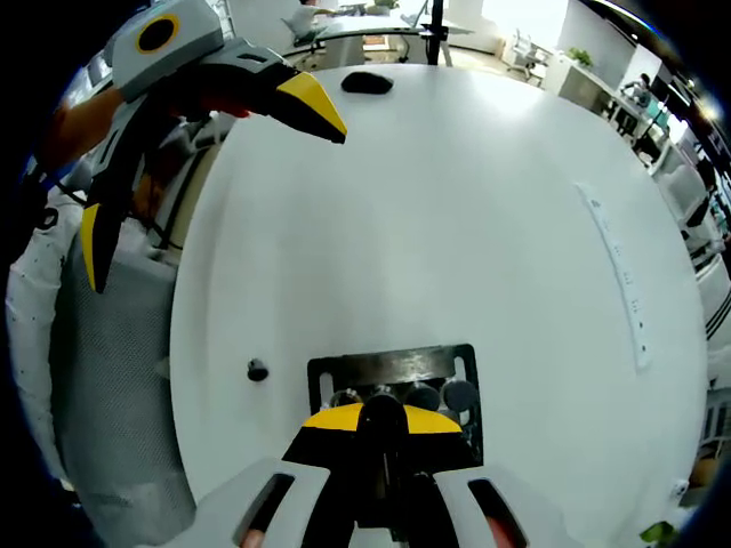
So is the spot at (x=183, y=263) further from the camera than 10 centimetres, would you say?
yes

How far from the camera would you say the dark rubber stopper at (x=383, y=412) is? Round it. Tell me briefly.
Depth: 10 centimetres.

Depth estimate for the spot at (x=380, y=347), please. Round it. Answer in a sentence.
It's roughly 19 centimetres from the lens.

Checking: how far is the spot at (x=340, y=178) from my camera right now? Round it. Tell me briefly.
Maybe 25 centimetres.

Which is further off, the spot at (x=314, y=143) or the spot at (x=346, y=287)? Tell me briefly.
the spot at (x=314, y=143)

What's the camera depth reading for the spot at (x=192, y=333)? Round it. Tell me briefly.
Approximately 20 centimetres.

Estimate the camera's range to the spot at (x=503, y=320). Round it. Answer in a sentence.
It's 20 centimetres away.

